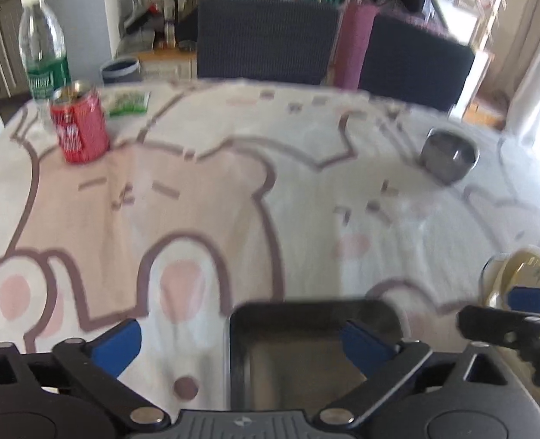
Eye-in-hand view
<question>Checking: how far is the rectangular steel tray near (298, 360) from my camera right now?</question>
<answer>The range from the camera to the rectangular steel tray near (298, 360) is 9.5 inches.</answer>
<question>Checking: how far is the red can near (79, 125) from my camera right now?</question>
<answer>The range from the camera to the red can near (79, 125) is 12.4 inches.</answer>
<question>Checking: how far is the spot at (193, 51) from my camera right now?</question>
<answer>The range from the camera to the spot at (193, 51) is 71.3 inches.</answer>
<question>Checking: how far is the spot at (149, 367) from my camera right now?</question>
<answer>The range from the camera to the spot at (149, 367) is 8.7 inches.</answer>
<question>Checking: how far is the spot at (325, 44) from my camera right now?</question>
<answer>The range from the camera to the spot at (325, 44) is 32.2 inches.</answer>
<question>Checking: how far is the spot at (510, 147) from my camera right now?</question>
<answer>The range from the camera to the spot at (510, 147) is 22.3 inches.</answer>
